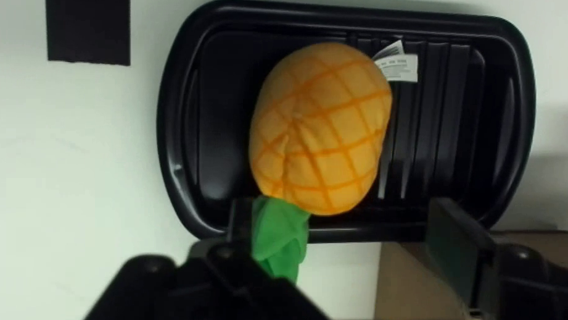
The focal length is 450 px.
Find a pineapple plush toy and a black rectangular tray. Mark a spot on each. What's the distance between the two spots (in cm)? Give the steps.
Pineapple plush toy: at (321, 132), depth ≈ 24.5 cm
Black rectangular tray: at (515, 65), depth ≈ 30.3 cm
Gap across the image ≈ 14.7 cm
Depth gap = 30.3 − 24.5 = 5.8 cm
Distance = √(gap across the image² + depth gap²) = √(14.7² + 5.8²) = 15.8 cm
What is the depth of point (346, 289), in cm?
35.2
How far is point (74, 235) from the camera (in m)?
0.311
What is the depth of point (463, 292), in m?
0.139
